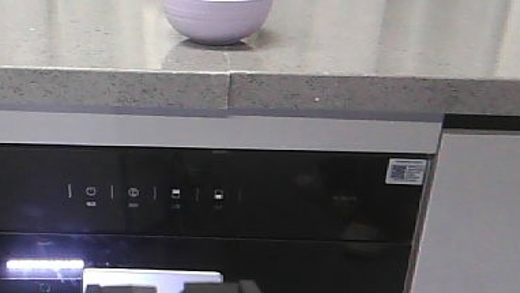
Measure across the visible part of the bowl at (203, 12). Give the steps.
Actual size ≈ 11.6 cm
Endpoints: (165, 12), (268, 12)
Size in the image = 268 − 165 = 103 px
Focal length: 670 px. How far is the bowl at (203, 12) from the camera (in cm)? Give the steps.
Depth = focal length × actual size ÷ size in the image = 670 × 11.6 ÷ 103 = 75.5 cm
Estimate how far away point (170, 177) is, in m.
0.748
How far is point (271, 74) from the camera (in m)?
0.685
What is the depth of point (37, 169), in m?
0.748
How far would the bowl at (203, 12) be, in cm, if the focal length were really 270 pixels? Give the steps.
Depth = focal length × actual size ÷ size in the image = 270 × 11.6 ÷ 103 = 30.4 cm
